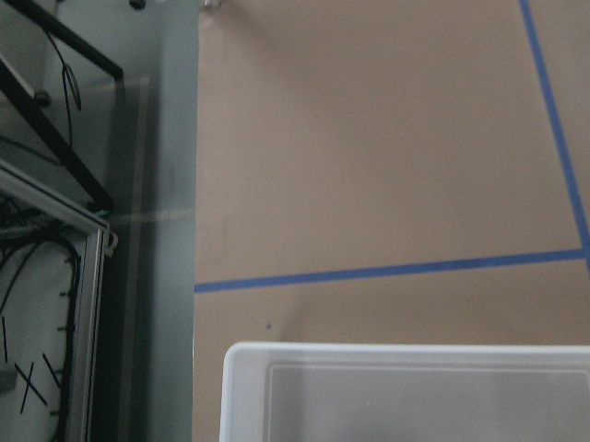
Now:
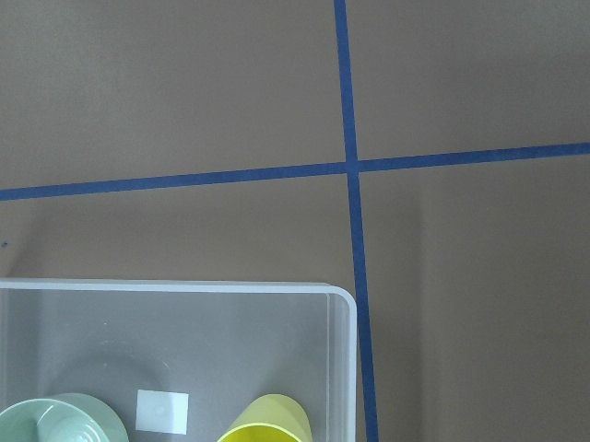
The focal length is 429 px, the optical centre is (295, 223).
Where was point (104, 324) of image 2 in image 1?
[365, 402]
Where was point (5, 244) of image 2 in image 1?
[269, 325]
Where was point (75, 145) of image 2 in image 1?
[330, 239]
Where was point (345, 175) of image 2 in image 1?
[584, 261]
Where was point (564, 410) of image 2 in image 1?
out of view
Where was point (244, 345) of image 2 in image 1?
[509, 425]
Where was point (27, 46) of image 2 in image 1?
[287, 163]
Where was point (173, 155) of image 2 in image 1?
[419, 246]
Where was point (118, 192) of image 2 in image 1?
[371, 279]
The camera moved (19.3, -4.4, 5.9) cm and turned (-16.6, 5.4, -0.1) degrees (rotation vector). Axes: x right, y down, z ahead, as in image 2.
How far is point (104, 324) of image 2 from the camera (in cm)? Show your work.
Match in image 1: (365, 402)
Lens distortion: small
Corrected for the turn = (365, 402) rotated by (16.6, -5.4, 0.1) degrees = (320, 267)
Parallax in x = 320 − 104 = 216 px
Pixels from centre = 320 − 295 = 25 px
Depth = (focal length × move right − pixels from centre × move ahead) / parallax = (429 × 19.3 − 25 × 5.9) / 216 = (8279.7 − 147.5) / 216 = 8132.2 / 216 = 37.6 cm
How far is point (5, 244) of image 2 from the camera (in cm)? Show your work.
Match in image 1: (269, 325)
Lens distortion: small
Corrected for the turn = (269, 325) rotated by (16.6, -5.4, 0.1) degrees = (229, 199)
Parallax in x = 229 − 5 = 224 px
Pixels from centre = 229 − 295 = -66 px
Depth = (focal length × move right − pixels from centre × move ahead) / parallax = (429 × 19.3 − (-66) × 5.9) / 224 = (8279.7 − (-389.4)) / 224 = 8669.1 / 224 = 38.7 cm
